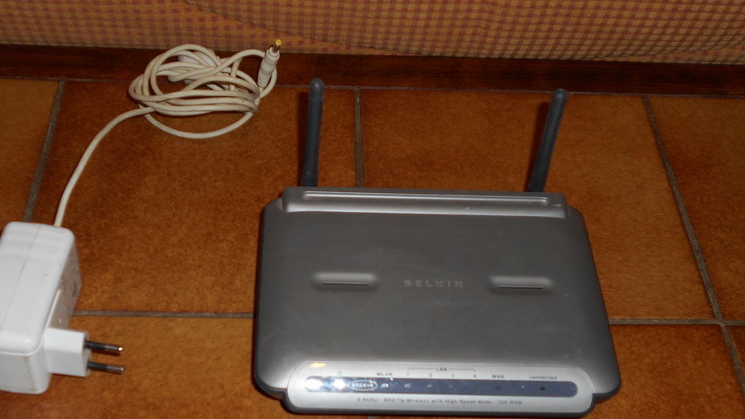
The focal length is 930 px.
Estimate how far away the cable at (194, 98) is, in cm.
57.9
